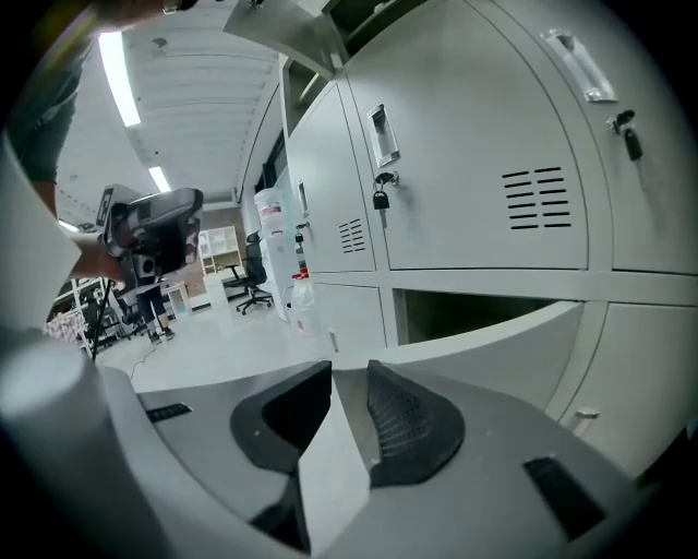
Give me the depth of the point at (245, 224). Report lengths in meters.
3.582 meters
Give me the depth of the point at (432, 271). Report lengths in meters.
0.215 meters
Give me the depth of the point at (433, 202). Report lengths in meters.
0.188 meters
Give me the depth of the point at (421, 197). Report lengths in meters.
0.198 meters
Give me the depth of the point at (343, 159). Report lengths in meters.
0.284 meters
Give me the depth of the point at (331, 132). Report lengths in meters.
0.284 meters
